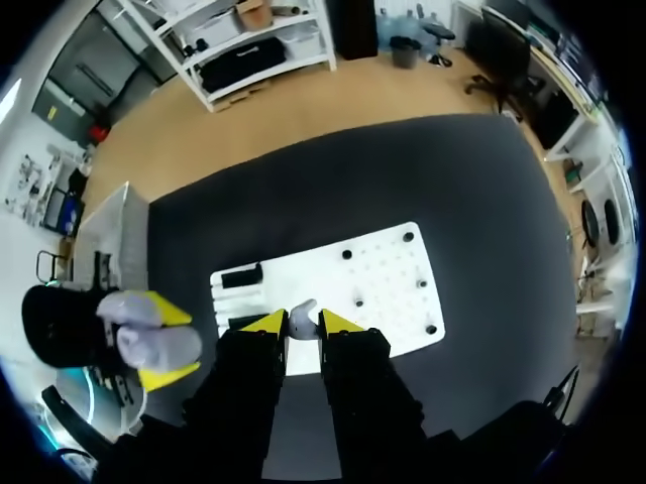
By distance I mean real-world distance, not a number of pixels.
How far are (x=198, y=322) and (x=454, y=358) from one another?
1.245 ft

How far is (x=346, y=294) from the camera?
249 mm

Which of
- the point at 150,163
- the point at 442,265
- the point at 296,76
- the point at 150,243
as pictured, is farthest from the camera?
the point at 150,163

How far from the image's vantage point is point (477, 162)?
25.8cm

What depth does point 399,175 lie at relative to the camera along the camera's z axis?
280 millimetres

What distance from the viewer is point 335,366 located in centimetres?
7.0

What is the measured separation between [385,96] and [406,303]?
1545 millimetres

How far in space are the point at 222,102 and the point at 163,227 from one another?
1.736 meters

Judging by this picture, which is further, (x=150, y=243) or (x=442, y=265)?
(x=150, y=243)

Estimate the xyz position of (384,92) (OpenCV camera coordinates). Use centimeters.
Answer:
(54.2, -105.9, 125.4)

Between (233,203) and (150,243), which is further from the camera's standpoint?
(150,243)

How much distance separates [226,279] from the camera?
0.260 m

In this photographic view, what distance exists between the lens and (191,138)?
152.0cm

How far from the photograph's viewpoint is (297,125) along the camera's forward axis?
1.304m

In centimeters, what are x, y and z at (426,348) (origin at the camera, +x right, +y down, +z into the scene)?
(14.7, 14.4, 21.5)

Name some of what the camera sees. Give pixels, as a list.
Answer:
- small pale earbud (300, 321)

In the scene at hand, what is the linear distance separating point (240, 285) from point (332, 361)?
0.694 ft

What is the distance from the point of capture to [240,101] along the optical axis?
1.516 m
